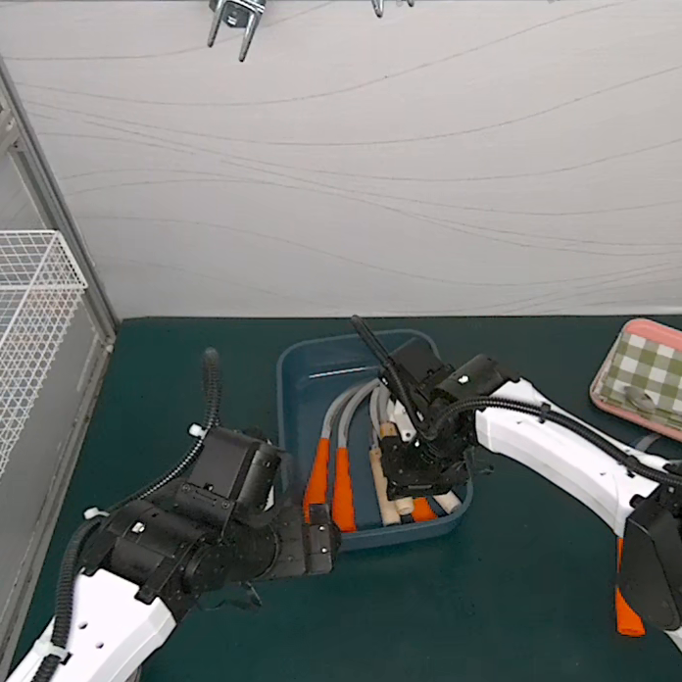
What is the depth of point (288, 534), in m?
0.675
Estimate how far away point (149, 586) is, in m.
0.481
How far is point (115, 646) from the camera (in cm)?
46.0
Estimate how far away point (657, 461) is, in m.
0.608
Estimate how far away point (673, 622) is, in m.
0.592
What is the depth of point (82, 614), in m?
0.471
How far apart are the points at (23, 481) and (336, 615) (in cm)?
54.0
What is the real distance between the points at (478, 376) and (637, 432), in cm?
48.6
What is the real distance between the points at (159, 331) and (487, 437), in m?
0.752
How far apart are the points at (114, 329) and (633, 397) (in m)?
0.877
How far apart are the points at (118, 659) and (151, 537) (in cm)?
8.4
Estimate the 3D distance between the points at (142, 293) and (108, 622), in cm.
85.2
